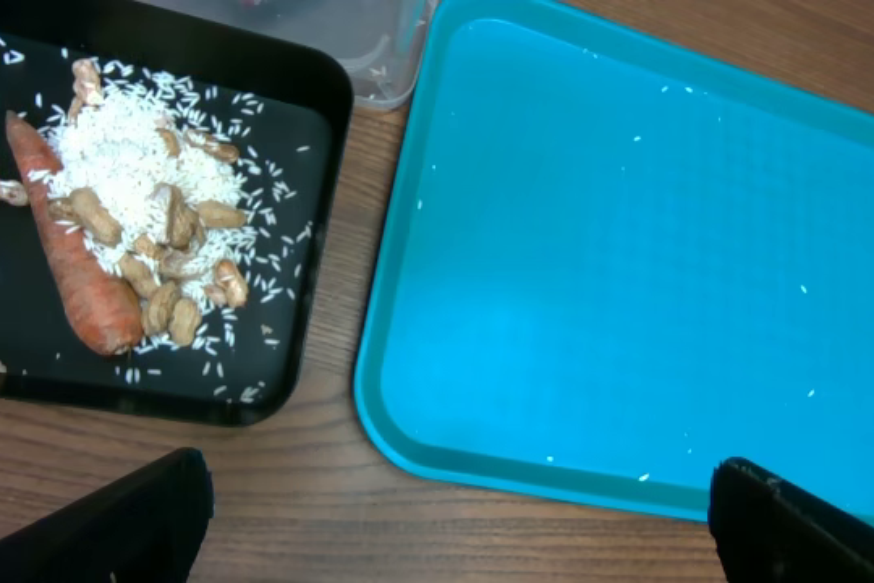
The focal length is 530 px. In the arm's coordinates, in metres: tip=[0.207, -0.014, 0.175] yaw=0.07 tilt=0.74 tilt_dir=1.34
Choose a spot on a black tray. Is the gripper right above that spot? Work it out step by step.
Black tray: pixel (267, 97)
Where the gripper would land: (368, 442)
Gap right in the picture: about -0.065 m
Gap up in the picture: about 0.185 m
Picture right, in the arm's axes = (cos(yaw), sin(yaw)) = (cos(0.07), sin(0.07)) = (0.998, 0.070)
Picture up, in the arm's axes = (-sin(yaw), cos(yaw)) = (-0.070, 0.998)
Move = gap right * picture right + gap up * picture up = -0.065 * (0.998, 0.070) + 0.185 * (-0.070, 0.998) = (-0.078, 0.180) m
Target = tip + move = (0.207, -0.014) + (-0.078, 0.180) = (0.129, 0.166) m
Distance to move = sqrt((-0.078)^2 + 0.180^2) = 0.196 m
Lined up (within 0.02 m)? 0.196 >= 0.02, so no
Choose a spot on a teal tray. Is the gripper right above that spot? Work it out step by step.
Teal tray: pixel (654, 243)
Where the gripper would land: (368, 442)
Gap right in the picture: about 0.177 m
Gap up in the picture: about 0.124 m
Picture right, in the arm's axes = (cos(yaw), sin(yaw)) = (cos(0.07), sin(0.07)) = (0.998, 0.070)
Picture up, in the arm's axes = (-sin(yaw), cos(yaw)) = (-0.070, 0.998)
Move = gap right * picture right + gap up * picture up = 0.177 * (0.998, 0.070) + 0.124 * (-0.070, 0.998) = (0.168, 0.136) m
Target = tip + move = (0.207, -0.014) + (0.168, 0.136) = (0.375, 0.122) m
Distance to move = sqrt(0.168^2 + 0.136^2) = 0.216 m
Lined up (within 0.02 m)? 0.216 >= 0.02, so no
